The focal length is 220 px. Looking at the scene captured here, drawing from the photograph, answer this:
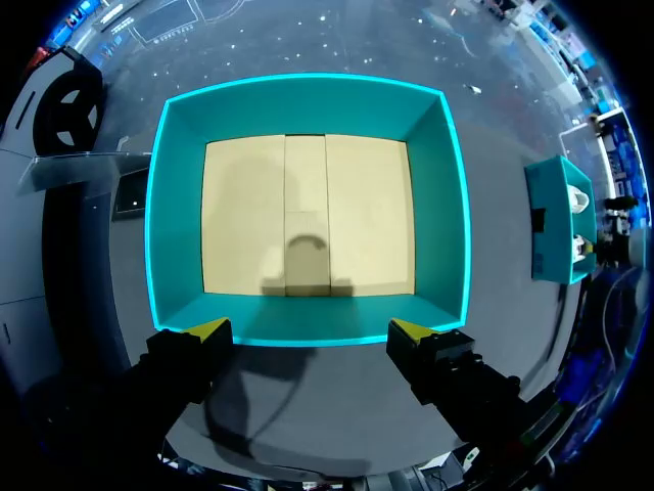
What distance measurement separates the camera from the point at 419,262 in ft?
1.056

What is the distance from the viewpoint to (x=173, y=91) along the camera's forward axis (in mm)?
327

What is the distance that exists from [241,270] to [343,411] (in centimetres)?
34.6

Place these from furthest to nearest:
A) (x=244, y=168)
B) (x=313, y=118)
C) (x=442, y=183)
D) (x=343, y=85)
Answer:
(x=244, y=168) → (x=313, y=118) → (x=442, y=183) → (x=343, y=85)

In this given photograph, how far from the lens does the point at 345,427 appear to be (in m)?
0.341

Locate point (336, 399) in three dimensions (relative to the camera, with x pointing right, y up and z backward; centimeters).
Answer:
(3.6, -30.2, -33.9)

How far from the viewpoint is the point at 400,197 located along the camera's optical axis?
33.6cm

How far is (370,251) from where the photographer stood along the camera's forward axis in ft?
1.096

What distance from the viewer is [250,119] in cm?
27.3

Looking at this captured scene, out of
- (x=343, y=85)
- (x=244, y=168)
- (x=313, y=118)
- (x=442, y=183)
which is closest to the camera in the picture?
(x=343, y=85)

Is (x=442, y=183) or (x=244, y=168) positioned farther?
(x=244, y=168)

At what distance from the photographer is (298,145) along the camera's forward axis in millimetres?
329

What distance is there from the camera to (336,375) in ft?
1.112

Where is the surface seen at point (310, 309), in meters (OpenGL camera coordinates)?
(-0.011, -0.087, -0.278)

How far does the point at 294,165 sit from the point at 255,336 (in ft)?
0.839

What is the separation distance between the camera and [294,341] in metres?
0.196

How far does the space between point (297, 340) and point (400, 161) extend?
0.318 metres

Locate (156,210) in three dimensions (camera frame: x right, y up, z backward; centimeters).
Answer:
(-19.7, 4.1, -20.9)

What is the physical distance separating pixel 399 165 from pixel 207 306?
1.229 feet

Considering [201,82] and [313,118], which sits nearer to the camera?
[313,118]

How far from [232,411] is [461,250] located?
512 millimetres

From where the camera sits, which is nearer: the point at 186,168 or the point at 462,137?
the point at 186,168

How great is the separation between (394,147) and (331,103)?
0.480 ft
